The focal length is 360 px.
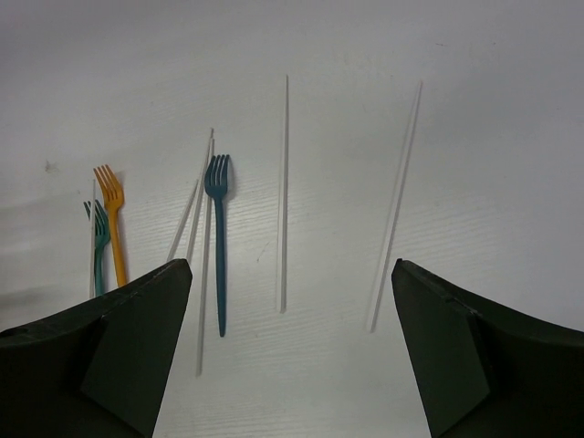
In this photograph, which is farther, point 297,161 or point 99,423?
point 297,161

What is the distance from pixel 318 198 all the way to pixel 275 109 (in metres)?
0.103

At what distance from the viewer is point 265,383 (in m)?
0.318

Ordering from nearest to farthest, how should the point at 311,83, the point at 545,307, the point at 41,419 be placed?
the point at 41,419, the point at 545,307, the point at 311,83

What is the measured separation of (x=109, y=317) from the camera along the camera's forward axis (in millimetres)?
86

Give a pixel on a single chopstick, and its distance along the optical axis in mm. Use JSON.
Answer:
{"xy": [397, 201], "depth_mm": 320}

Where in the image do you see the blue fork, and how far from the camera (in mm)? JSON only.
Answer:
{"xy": [219, 246], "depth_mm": 344}

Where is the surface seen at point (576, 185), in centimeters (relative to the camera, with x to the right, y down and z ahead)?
(23.6, -2.6, 29.1)

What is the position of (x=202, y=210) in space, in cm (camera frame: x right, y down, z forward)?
(-8.7, -0.7, 35.9)

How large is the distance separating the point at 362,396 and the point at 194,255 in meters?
0.198

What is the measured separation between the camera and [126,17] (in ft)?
1.381

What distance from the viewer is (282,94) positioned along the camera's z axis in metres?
0.361

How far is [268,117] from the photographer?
1.180 feet

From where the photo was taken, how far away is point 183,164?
1.216 ft

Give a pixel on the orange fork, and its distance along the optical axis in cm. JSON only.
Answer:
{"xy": [113, 219], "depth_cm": 37.3}

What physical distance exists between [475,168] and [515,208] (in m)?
0.046

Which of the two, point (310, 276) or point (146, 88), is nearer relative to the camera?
point (310, 276)

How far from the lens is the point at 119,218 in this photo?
37.6 centimetres

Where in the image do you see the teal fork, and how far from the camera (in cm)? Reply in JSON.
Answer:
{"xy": [99, 242], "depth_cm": 37.5}

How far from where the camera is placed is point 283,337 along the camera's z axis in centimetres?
32.1

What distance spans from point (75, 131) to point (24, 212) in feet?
0.354
